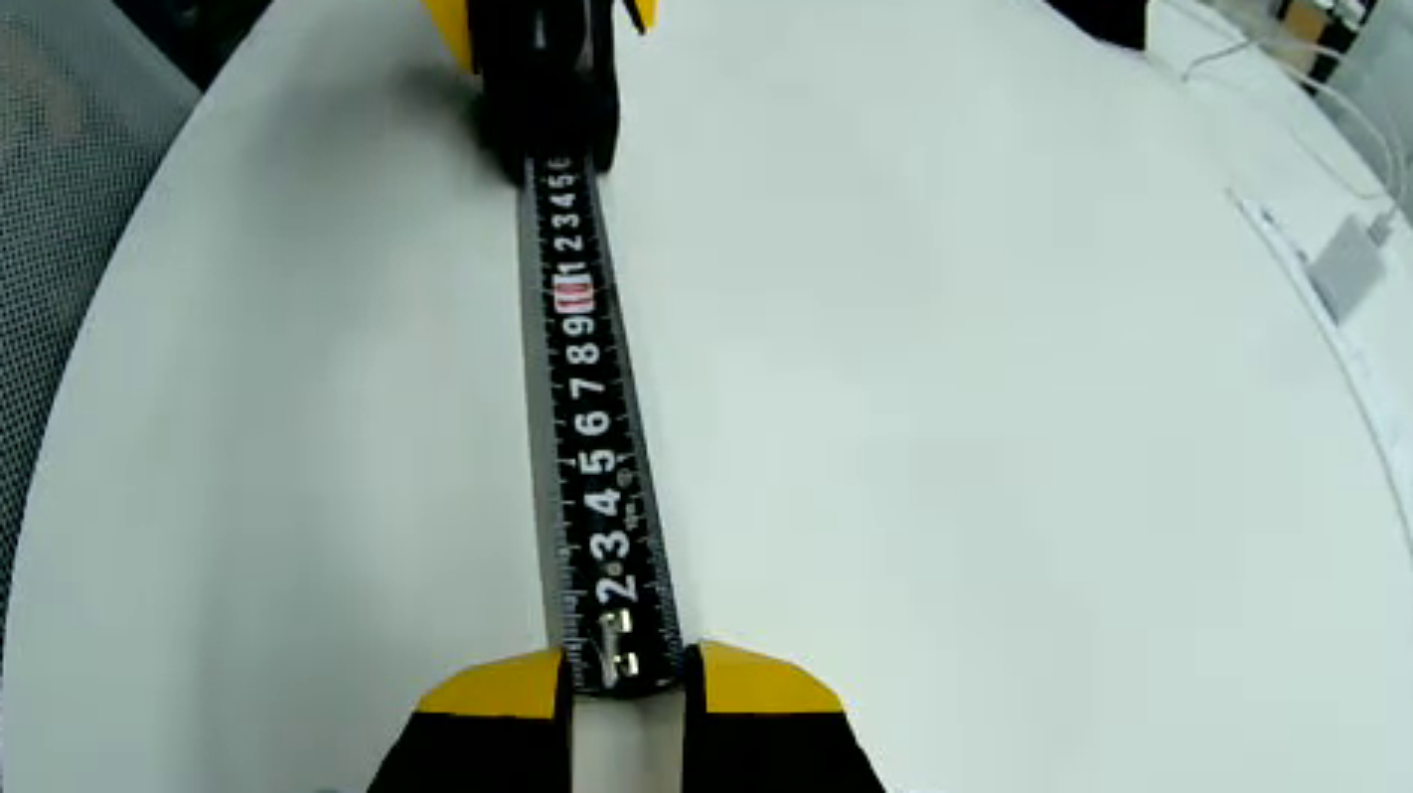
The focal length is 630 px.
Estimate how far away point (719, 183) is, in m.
0.206
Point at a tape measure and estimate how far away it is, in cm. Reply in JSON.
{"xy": [600, 526], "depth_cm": 13.2}
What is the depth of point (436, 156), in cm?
22.5
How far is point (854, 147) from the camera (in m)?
0.216
